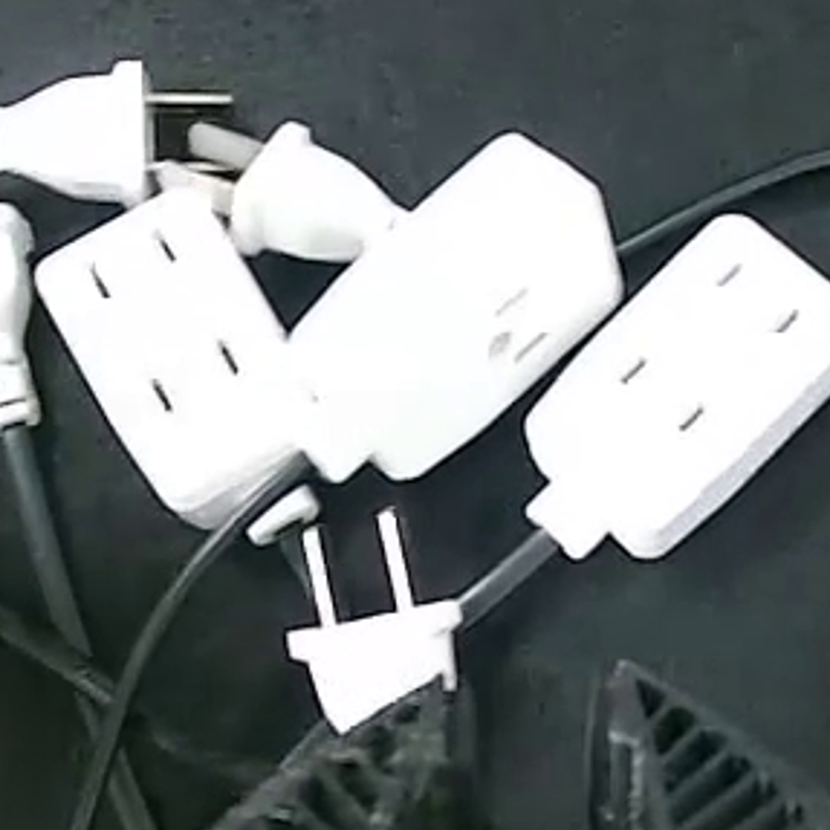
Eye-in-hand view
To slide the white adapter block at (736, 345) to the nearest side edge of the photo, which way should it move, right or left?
right
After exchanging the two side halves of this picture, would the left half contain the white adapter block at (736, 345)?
yes
